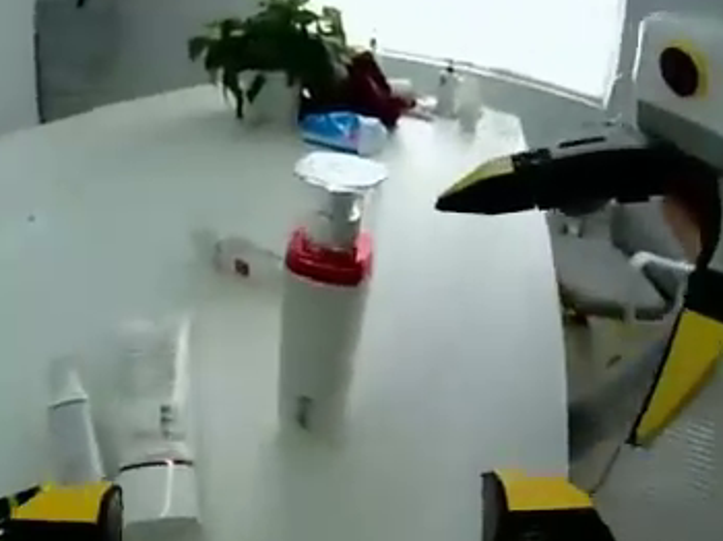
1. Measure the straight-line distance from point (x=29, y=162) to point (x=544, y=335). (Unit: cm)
86.7 centimeters.
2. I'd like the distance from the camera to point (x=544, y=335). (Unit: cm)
38.6 centimeters.
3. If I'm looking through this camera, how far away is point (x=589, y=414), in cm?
28.7 centimeters.
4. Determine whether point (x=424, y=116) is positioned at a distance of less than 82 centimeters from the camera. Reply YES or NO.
NO.
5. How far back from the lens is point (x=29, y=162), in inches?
24.8 inches.
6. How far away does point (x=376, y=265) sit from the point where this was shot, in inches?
17.9 inches.
